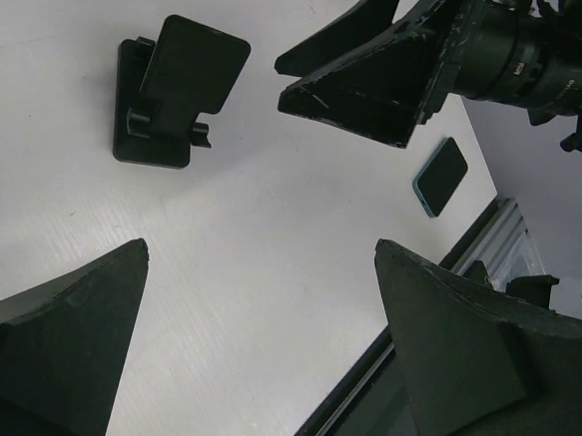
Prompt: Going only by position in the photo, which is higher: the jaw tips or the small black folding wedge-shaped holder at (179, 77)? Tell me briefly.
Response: In the photo, the small black folding wedge-shaped holder at (179, 77) appears higher than the jaw tips.

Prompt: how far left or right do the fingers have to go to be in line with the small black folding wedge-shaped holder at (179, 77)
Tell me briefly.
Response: That's 62 millimetres to the left.

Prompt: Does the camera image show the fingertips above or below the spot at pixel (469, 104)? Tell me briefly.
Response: The fingertips appear below the spot at pixel (469, 104) in the camera image.

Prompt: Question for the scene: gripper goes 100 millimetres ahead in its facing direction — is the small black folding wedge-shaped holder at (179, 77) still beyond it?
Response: yes

